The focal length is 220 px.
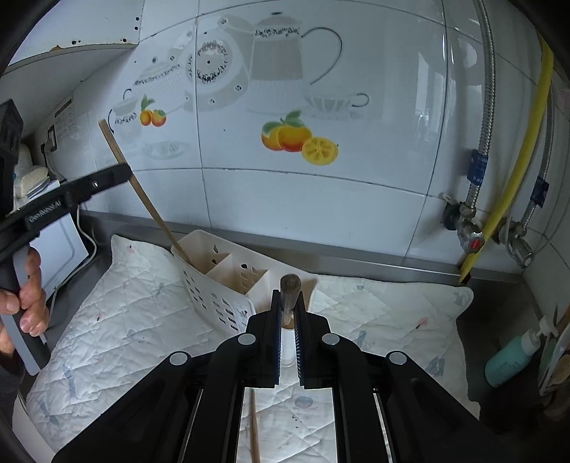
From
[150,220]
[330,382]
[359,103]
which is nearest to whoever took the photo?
[330,382]

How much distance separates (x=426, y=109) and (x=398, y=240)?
196 millimetres

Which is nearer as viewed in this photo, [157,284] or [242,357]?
[242,357]

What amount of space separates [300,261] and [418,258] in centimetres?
19.6

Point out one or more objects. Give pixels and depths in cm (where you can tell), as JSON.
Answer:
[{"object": "white perforated utensil holder", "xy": [220, 285], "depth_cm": 22.7}, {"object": "quilted cloth", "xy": [143, 313], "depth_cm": 33.7}, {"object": "long wooden utensil handle", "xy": [143, 192]}]

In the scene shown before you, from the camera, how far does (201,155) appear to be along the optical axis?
0.297 meters

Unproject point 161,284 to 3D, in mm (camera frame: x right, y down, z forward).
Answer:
(-254, 86, 400)

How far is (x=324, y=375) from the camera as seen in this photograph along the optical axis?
0.064 m

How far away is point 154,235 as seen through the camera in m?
0.394

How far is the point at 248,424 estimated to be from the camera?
0.209 metres

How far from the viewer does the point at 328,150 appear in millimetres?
255

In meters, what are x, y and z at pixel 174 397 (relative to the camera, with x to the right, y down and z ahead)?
(-0.032, 0.045, 0.046)

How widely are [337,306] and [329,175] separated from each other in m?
0.216

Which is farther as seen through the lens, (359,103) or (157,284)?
(157,284)

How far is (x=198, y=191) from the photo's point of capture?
33.7 cm

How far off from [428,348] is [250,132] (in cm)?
44.0

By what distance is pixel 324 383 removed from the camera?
0.211ft

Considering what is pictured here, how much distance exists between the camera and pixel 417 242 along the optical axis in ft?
0.969
